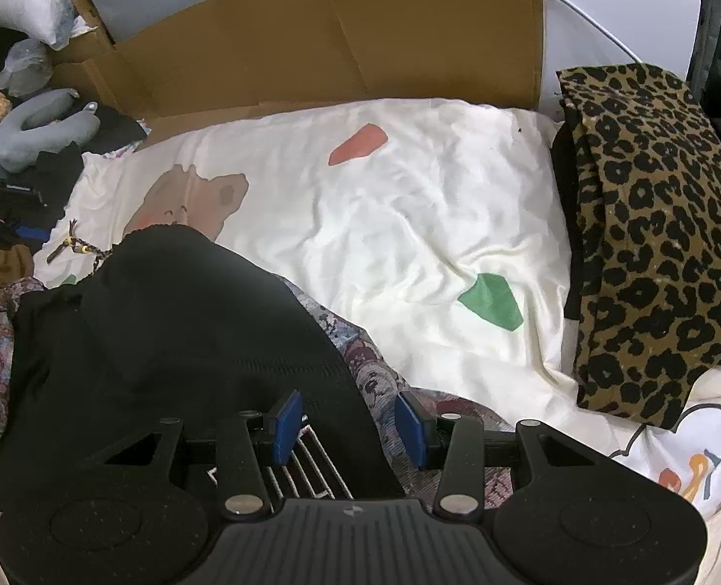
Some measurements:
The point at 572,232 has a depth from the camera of 263 mm.
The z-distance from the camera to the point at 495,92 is 386 mm.
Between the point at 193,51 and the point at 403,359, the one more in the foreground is the point at 403,359.
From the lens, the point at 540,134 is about 342 mm away.
